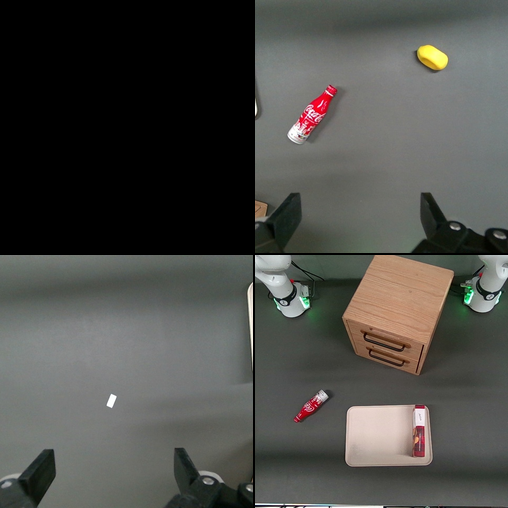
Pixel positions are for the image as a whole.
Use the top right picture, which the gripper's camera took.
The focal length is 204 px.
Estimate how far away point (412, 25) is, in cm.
55.4
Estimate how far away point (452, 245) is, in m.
0.079
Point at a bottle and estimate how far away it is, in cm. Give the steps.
Location: (312, 115)
Opposite edges: (292, 141), (334, 87)
Size in the image = √((334 - 292)² + (141 - 87)²) = 68 px
Actual size ≈ 19.0 cm
Distance from the camera = focal length × actual size / size in the image = 204 × 19.0 / 68 = 57.0 cm
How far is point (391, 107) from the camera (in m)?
0.590
